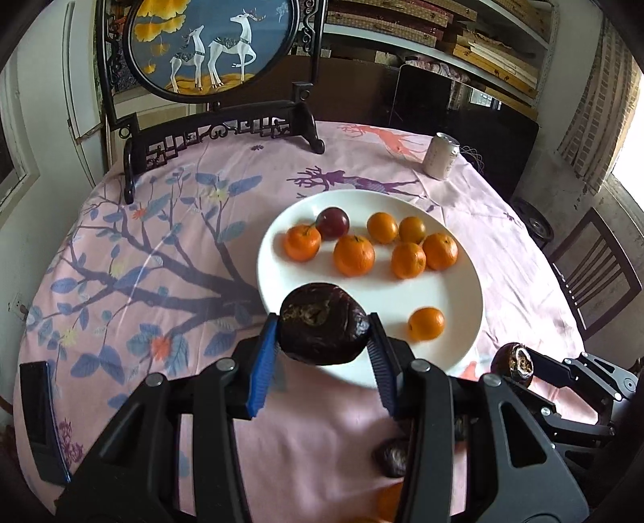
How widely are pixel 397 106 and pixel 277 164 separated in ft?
2.857

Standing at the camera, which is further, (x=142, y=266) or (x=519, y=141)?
(x=519, y=141)

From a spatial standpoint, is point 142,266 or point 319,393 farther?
point 142,266

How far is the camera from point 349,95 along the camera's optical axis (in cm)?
95.5

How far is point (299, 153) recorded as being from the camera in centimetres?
45.1

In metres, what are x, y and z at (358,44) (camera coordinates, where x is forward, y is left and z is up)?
(0.870, -0.179, 1.030)

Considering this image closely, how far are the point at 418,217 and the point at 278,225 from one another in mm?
192

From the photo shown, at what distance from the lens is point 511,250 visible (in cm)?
34.2

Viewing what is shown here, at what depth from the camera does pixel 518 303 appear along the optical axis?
0.273 metres

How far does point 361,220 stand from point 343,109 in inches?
36.52

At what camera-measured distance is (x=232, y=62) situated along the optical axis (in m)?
0.309

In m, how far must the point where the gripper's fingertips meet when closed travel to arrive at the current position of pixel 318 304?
0.020

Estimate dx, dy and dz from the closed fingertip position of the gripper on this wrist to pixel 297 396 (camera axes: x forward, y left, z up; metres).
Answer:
(0.057, 0.021, -0.087)

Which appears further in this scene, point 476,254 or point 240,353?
point 476,254

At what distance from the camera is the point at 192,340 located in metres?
0.204

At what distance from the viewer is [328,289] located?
121mm

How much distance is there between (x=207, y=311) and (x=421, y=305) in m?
0.229

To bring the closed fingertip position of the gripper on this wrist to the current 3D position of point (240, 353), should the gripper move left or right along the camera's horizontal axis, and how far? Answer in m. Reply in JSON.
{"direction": "left", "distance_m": 0.032}

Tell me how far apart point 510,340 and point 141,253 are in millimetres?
492

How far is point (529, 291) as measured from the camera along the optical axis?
0.287 metres

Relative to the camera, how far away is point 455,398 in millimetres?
64

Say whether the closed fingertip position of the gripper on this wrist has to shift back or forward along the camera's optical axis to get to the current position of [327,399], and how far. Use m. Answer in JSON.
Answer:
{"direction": "forward", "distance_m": 0.058}

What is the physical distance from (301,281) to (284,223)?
0.068 metres

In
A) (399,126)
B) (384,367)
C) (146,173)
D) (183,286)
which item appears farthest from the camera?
(399,126)

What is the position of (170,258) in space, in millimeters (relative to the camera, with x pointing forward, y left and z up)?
(262, 185, -4)

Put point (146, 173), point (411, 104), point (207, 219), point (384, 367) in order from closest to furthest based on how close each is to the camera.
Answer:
point (384, 367), point (207, 219), point (146, 173), point (411, 104)

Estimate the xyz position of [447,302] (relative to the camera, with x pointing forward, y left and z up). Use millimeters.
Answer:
(262, -148, -56)
